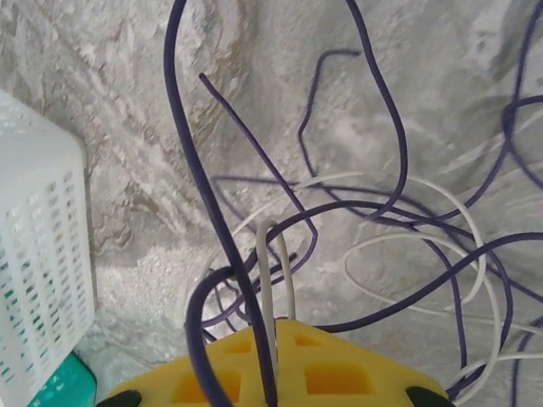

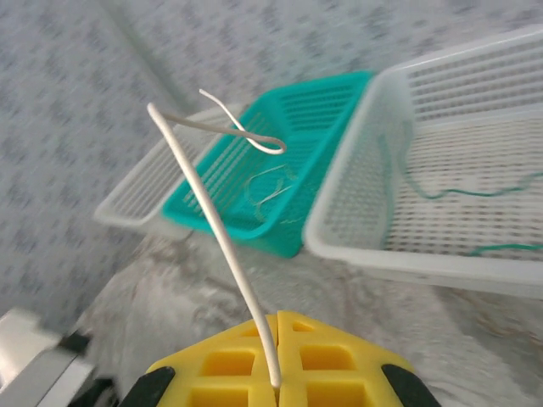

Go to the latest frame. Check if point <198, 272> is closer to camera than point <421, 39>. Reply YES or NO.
NO
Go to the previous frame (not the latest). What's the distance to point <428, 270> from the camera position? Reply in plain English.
Measured from the camera, point <428, 270> is 16.4 cm away.
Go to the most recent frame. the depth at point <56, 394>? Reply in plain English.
By my estimate, point <56, 394> is 12.5 cm from the camera.
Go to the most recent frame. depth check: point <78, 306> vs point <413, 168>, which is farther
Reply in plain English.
Measured from the camera, the farther of point <78, 306> and point <413, 168> is point <78, 306>.
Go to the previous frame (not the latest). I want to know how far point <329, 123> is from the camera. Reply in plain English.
The image puts point <329, 123> at a depth of 16.1 cm.
